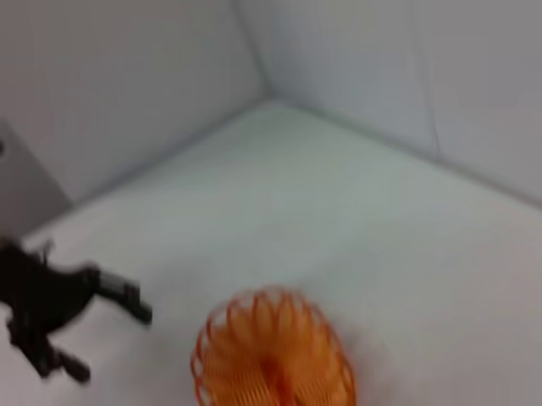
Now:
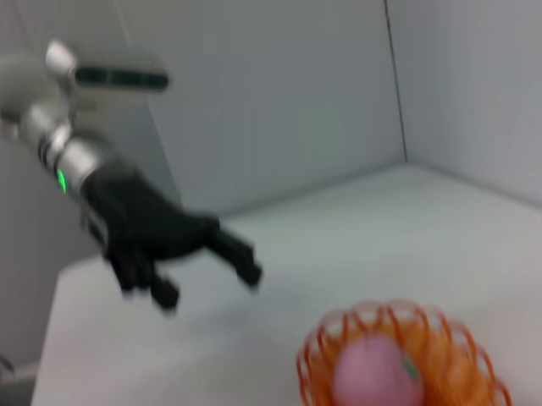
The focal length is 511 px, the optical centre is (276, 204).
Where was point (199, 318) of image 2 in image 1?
[102, 317]
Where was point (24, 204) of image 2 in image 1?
out of view
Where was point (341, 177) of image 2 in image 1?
[213, 122]
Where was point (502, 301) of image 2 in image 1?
[353, 252]
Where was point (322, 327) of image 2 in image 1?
[210, 322]
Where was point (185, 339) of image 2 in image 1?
[93, 343]
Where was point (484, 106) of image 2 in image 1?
[325, 50]
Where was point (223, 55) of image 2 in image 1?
[55, 31]
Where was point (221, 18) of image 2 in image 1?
out of view
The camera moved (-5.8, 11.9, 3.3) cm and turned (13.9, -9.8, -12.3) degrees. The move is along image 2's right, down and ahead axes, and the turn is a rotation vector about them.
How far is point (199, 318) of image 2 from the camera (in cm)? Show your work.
In image 1: (102, 317)
Lens distortion: small
Corrected for the turn = (102, 317) rotated by (-13.9, 9.8, 12.3) degrees = (151, 414)
Parallax in y = 414 - 318 = 96 px
Pixels from centre = 414 - 204 = 210 px
Depth = (focal length * move down - pixels from centre * move ahead) / parallax = (511 * 11.9 - 210 * 3.3) / 96 = (6080.9 - 693) / 96 = 5387.9 / 96 = 56.1 cm
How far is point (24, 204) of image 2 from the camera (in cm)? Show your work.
In image 1: out of view, so can't triangulate
Depth by eye ~ 113.8 cm
